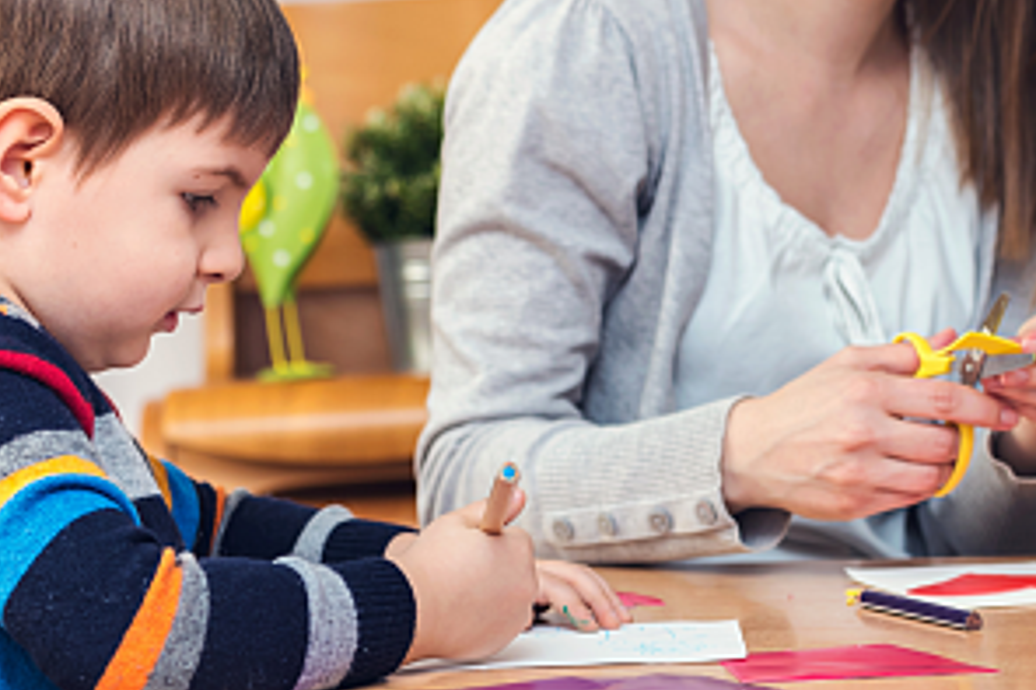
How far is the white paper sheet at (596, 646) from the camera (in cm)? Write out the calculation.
Endpoints: (406, 666), (746, 653)
Real span ≈ 15.0 cm
Span in the image = √((746 - 406)² + (666 - 653)²) = 340 px
Focal length ≈ 1800 px
Depth = focal length · real span / span in the image = 1800 · 15.0 / 340 = 79.4 cm
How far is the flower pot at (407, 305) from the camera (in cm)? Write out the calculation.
Endpoints: (404, 238), (402, 371)
Real span ≈ 15.7 cm
Span in the image = √((404 - 402)² + (371 - 238)²) = 133 px
Depth = focal length · real span / span in the image = 1800 · 15.7 / 133 = 212.5 cm
